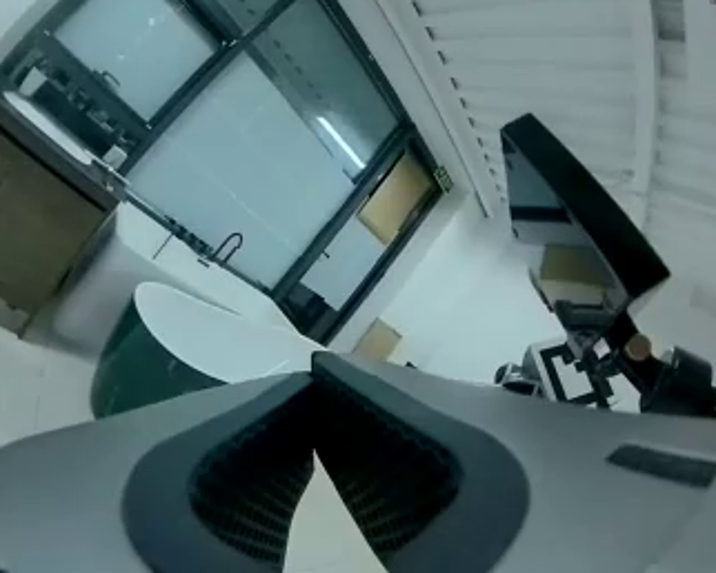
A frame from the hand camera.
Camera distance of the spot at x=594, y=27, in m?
1.272 m.
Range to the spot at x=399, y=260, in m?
3.444 m.
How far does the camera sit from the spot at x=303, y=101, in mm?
2164 mm.
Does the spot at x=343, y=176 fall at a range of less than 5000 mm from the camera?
Yes.
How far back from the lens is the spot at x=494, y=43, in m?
1.790 m.
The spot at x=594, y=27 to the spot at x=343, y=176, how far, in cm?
206.0 cm.
